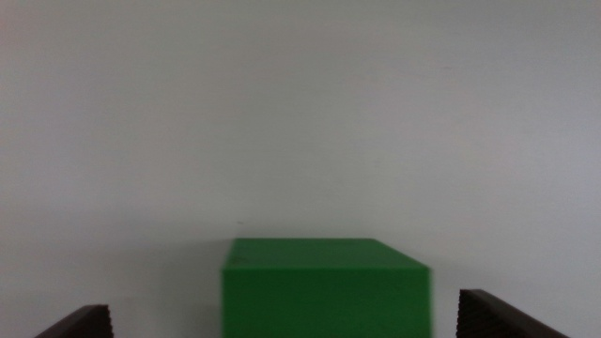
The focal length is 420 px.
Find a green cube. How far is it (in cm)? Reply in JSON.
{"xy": [310, 287], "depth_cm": 10.8}
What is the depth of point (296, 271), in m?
0.108
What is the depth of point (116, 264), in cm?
15.3
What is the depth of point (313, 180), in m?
0.153
